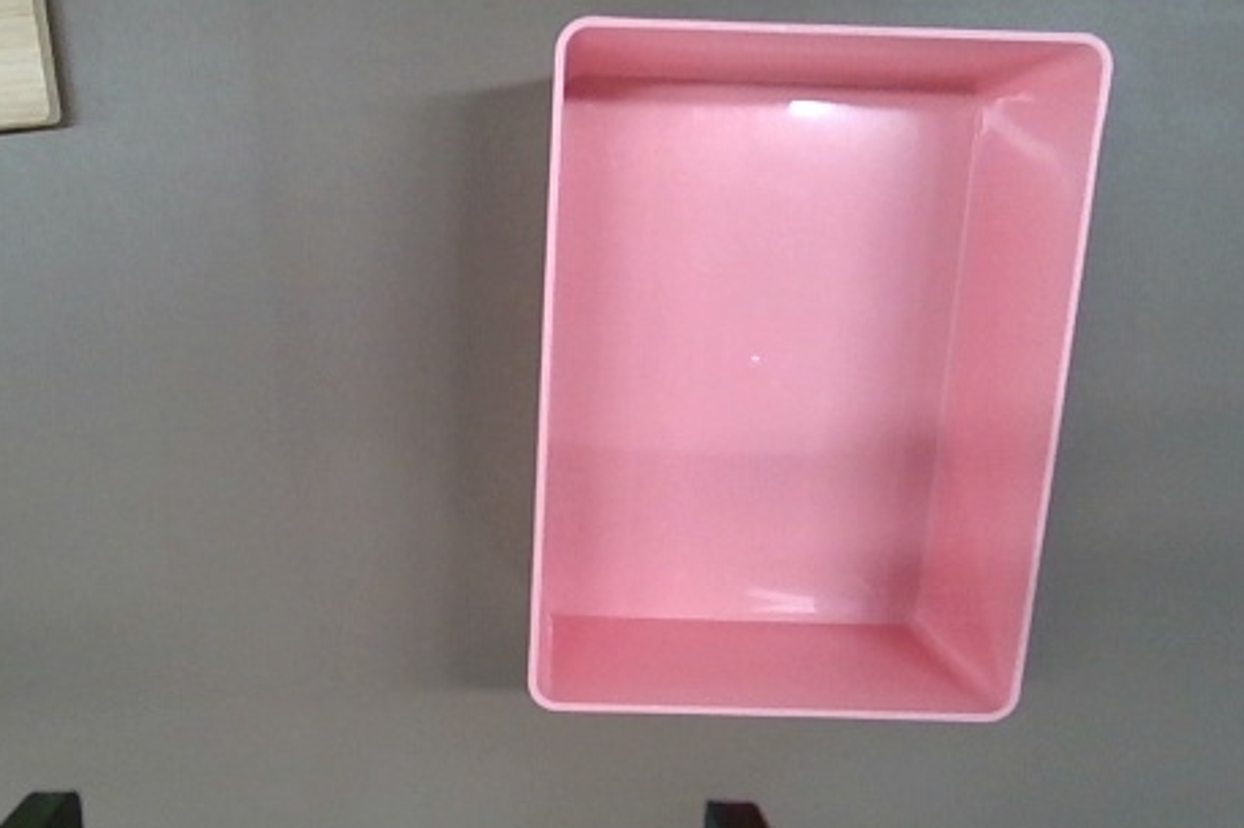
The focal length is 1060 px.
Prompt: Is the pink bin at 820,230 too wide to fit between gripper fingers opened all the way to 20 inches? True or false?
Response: False.

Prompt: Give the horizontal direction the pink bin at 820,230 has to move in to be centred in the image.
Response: Left.

